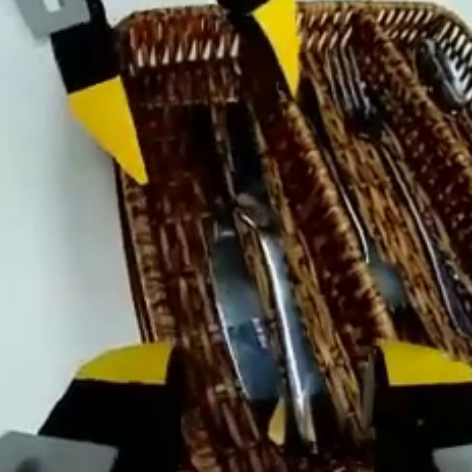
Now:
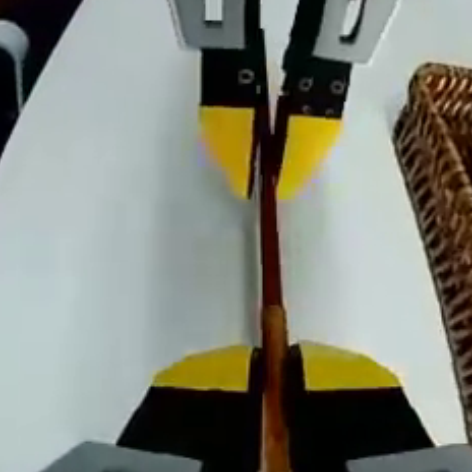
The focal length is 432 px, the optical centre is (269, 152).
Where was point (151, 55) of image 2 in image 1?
out of view
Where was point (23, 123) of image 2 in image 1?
out of view
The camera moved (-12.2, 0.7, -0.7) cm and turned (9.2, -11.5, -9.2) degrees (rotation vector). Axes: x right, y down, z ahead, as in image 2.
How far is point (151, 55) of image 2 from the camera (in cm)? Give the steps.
In image 1: out of view, so can't triangulate
Depth by eye ≈ 32.1 cm
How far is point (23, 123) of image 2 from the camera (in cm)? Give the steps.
In image 1: out of view, so can't triangulate
Depth by eye ≈ 25.7 cm
